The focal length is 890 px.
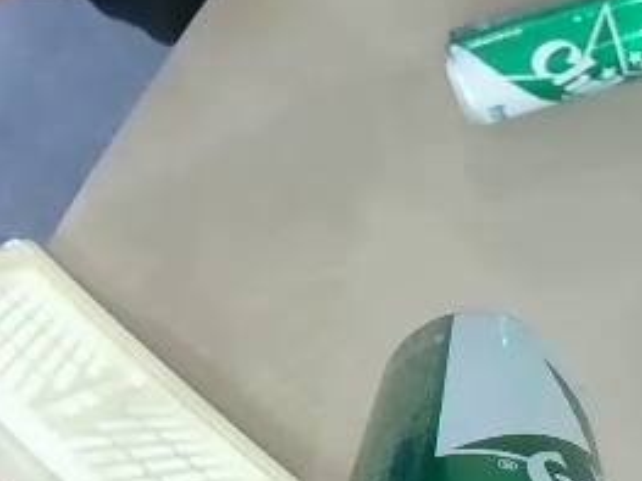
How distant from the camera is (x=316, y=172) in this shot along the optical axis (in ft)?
1.65

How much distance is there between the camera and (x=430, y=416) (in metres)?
0.16

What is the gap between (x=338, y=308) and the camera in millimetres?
504

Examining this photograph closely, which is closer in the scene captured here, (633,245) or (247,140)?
(633,245)

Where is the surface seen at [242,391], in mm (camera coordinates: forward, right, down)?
(526, -48, 90)

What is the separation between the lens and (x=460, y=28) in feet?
1.43

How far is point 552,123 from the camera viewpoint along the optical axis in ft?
1.50

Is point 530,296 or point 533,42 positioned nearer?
point 533,42

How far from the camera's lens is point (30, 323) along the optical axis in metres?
0.49

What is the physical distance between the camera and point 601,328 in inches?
18.03

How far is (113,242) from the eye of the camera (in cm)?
54.6

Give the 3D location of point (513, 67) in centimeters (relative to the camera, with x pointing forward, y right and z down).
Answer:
(41.8, 9.2, -8.5)

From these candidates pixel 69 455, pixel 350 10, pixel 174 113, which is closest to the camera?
pixel 69 455

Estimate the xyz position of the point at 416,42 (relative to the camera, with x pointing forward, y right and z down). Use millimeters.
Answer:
(478, 51, -109)

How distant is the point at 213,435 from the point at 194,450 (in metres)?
0.03

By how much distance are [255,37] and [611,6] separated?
206mm

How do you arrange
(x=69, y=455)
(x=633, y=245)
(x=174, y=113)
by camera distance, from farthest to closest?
1. (x=174, y=113)
2. (x=633, y=245)
3. (x=69, y=455)

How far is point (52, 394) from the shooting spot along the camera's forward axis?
1.463 feet

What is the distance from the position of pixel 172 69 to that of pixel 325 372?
20.3cm

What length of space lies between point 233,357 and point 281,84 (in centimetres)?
16.3

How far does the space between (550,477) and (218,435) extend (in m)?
0.40

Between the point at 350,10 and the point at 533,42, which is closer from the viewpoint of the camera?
the point at 533,42

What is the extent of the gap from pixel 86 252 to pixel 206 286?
0.09m
